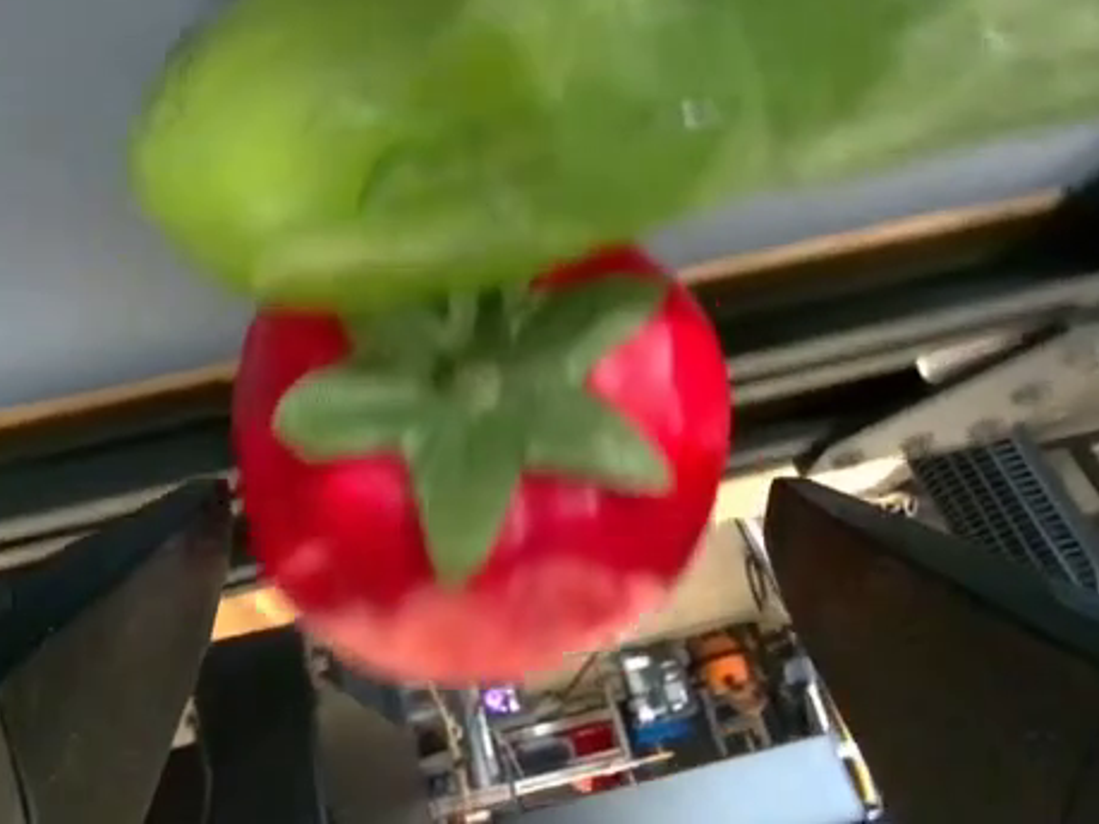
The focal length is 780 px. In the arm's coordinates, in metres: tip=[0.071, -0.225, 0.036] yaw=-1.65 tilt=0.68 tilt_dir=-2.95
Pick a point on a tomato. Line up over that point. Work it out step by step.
Tomato: at (484, 463)
Spot straight below the gripper: (522, 526)
Error right in the picture ≈ -0.005 m
Error up in the picture ≈ 0.010 m
Picture right, in the arm's axes = (cos(yaw), sin(yaw)) = (cos(-1.65), sin(-1.65)) = (-0.079, -0.997)
Picture up, in the arm's axes = (-sin(yaw), cos(yaw)) = (0.997, -0.079)
Move = error right × picture right + error up × picture up = -0.005 × (-0.079, -0.997) + 0.010 × (0.997, -0.079) = (0.010, 0.004) m
Goal = tip + move = (0.071, -0.225) + (0.010, 0.004) = (0.081, -0.221) m
Length of the move = √(0.010² + 0.004²) = 0.011 m
Lined up before the move (within 0.02 m)? 0.011 < 0.02, so yes
